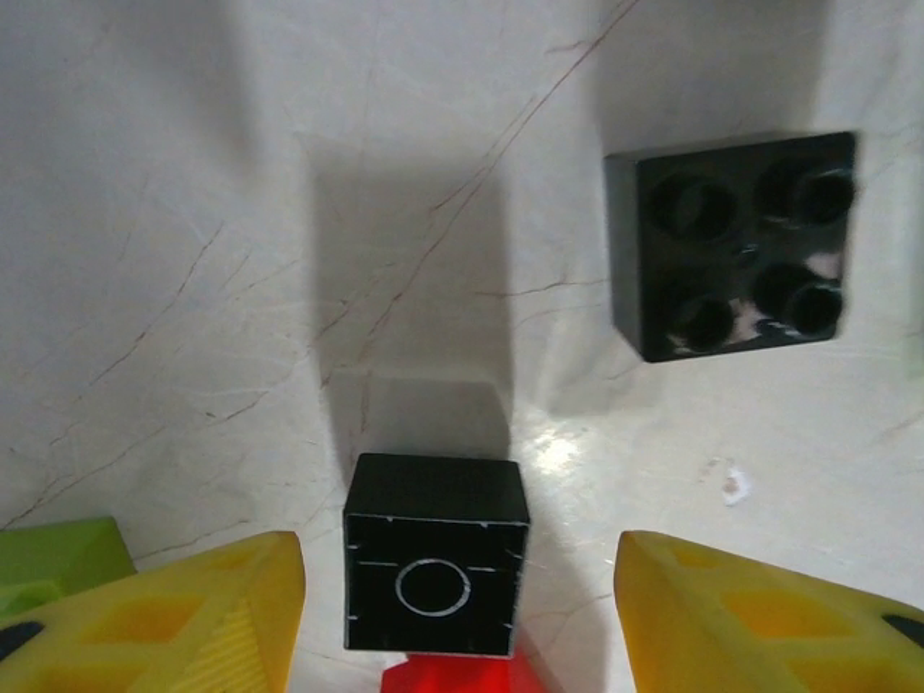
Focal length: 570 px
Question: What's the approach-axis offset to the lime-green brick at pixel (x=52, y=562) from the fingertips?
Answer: 1.3 cm

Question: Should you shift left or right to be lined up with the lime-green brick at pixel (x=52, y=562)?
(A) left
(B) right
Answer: (A)

